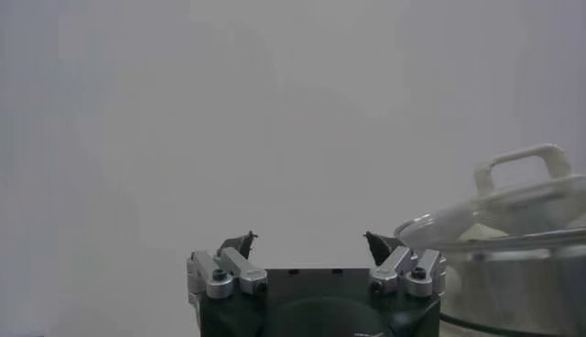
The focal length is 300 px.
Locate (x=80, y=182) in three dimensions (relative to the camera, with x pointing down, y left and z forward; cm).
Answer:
(1.6, 38.2, 53.7)

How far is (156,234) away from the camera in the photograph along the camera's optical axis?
551 millimetres

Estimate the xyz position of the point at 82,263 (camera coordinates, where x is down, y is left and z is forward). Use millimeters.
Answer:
(158, 371, 528)

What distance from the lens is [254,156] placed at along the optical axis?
589mm

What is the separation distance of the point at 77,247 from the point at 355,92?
60.3cm

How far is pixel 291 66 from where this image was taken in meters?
0.612

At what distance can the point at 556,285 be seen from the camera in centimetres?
20.6

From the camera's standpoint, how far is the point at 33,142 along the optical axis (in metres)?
0.528

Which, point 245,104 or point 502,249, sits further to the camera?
point 245,104

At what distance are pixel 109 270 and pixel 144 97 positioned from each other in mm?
320

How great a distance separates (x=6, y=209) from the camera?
51.5cm

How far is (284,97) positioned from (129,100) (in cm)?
29.1

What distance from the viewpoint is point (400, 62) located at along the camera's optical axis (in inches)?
25.78

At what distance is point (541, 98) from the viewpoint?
2.346 feet

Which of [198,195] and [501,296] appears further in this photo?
[198,195]

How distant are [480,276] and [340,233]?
0.381 meters

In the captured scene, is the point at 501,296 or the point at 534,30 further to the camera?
the point at 534,30

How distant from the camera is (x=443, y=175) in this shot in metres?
0.660

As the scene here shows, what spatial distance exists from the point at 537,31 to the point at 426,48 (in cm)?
30.5

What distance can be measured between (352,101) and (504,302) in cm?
47.6

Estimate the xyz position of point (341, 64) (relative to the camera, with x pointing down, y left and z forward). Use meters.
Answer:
(-0.227, -0.102, 0.631)
